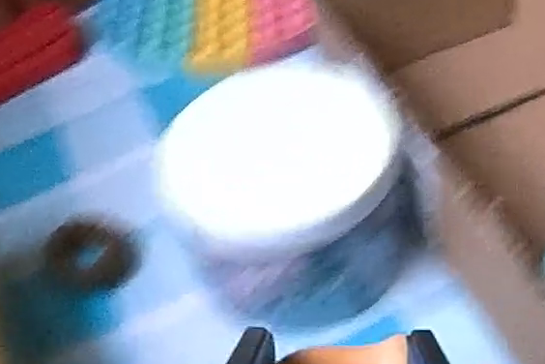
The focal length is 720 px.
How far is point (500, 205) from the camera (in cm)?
34.2
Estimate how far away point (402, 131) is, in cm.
29.9
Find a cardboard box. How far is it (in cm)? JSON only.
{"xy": [544, 107], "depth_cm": 38.5}
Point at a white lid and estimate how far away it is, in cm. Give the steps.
Pixel: (281, 156)
Edges: (157, 187), (400, 131)
Size in the image = sqrt((400 - 157)**2 + (187 - 131)**2) = 249 px
Actual size ~ 10.0 cm
Depth = focal length * actual size / size in the image = 720 * 10.0 / 249 = 28.9 cm
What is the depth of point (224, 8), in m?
0.48
